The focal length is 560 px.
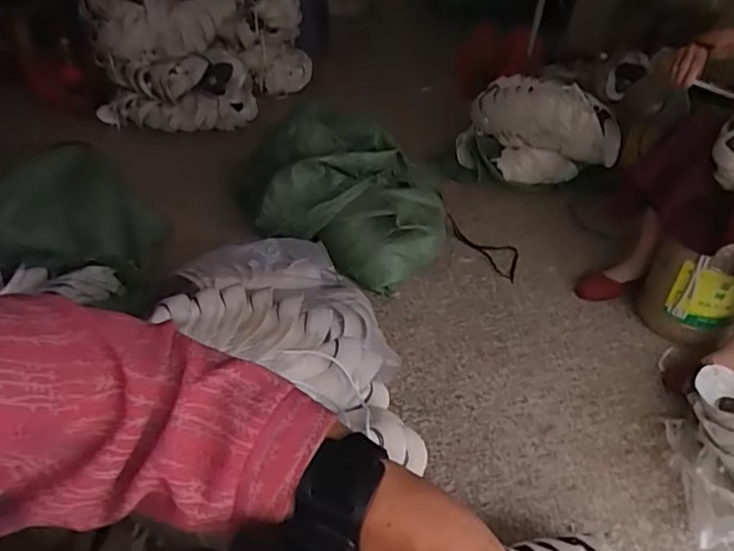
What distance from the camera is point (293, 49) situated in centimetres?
158.7

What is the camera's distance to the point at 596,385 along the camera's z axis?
1.109 meters

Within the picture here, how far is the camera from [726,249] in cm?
105.2

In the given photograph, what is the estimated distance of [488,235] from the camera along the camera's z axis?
1.546 m

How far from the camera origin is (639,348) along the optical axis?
119.3 centimetres

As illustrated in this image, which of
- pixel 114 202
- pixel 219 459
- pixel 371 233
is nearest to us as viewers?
pixel 219 459

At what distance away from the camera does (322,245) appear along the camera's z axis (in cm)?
113.8

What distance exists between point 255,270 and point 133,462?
770 millimetres

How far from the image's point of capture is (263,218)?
1.245m

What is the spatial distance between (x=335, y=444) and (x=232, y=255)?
82.5 centimetres

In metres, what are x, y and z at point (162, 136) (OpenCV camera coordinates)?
(-0.601, -0.409, 1.654)

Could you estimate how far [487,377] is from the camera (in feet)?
3.565

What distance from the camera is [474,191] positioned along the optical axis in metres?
1.589

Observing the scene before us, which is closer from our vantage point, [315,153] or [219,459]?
[219,459]

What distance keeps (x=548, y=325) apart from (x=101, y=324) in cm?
106.5

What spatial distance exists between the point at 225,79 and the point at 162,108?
21.6 centimetres

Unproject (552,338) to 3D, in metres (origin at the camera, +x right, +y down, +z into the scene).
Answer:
(0.389, 0.131, 1.183)

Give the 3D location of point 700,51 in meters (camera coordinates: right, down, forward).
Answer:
(0.668, -0.449, 1.129)

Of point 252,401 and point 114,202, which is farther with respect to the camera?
point 114,202

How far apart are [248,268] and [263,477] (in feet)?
2.655

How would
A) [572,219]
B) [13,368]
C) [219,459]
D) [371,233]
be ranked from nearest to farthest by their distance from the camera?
[13,368]
[219,459]
[371,233]
[572,219]

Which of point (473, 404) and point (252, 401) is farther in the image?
point (473, 404)

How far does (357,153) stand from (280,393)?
0.929m
